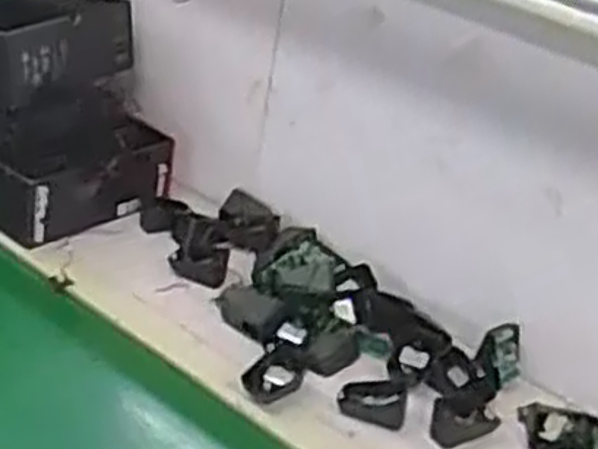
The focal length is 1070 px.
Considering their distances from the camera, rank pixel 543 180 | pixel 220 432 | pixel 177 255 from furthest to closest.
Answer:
pixel 177 255 > pixel 543 180 > pixel 220 432

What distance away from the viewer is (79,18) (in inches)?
52.39

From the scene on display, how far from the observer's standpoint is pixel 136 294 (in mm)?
1216

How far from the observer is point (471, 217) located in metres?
1.215

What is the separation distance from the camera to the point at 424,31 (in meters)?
1.175

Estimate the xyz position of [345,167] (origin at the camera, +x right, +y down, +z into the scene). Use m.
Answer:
(0.055, -0.068, 1.301)

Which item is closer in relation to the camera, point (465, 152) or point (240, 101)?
point (465, 152)

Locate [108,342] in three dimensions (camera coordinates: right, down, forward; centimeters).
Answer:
(-21.1, 13.1, 116.5)

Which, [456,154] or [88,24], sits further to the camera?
[88,24]

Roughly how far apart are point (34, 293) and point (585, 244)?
61.5cm

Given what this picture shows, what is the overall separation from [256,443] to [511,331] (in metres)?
0.324

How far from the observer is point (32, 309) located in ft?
4.004

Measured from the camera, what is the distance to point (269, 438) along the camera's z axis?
1034mm

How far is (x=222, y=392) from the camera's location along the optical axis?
106.7 centimetres

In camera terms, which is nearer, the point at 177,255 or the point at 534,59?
the point at 534,59

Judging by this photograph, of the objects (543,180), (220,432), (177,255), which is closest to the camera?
(220,432)

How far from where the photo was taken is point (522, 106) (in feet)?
3.753

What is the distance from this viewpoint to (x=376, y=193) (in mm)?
1283

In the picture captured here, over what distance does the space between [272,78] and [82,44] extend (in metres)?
0.246

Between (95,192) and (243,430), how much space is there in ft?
1.371

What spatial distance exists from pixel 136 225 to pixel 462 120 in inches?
16.95

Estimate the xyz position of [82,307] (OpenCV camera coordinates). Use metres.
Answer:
(-0.245, 0.094, 1.187)

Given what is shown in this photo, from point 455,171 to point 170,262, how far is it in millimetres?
349
